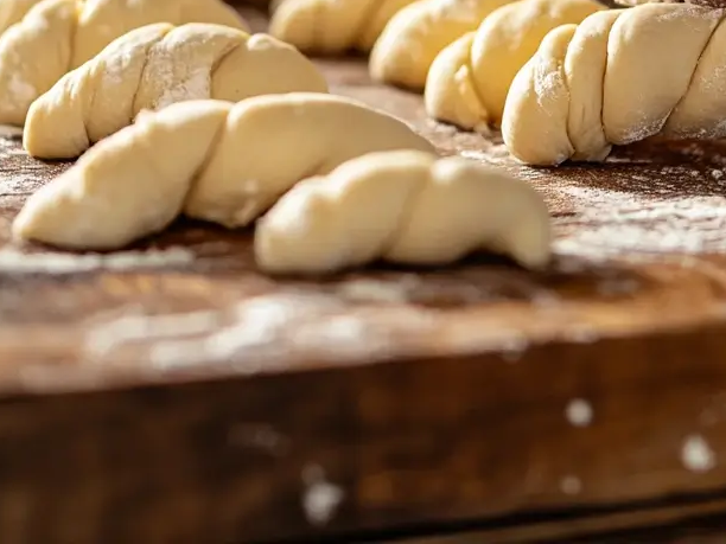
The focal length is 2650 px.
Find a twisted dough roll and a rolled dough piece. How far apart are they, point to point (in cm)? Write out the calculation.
Twisted dough roll: at (203, 166), depth ≈ 62.8 cm
Rolled dough piece: at (681, 87), depth ≈ 68.2 cm
Difference across the image ≈ 12.0 cm
Depth difference = 68.2 - 62.8 = 5.4 cm
Total distance = √(difference across the image² + depth difference²) = √(12.0² + 5.4²) = 13.2 cm
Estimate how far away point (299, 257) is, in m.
0.598
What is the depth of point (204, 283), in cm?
59.3
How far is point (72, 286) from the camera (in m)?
0.588
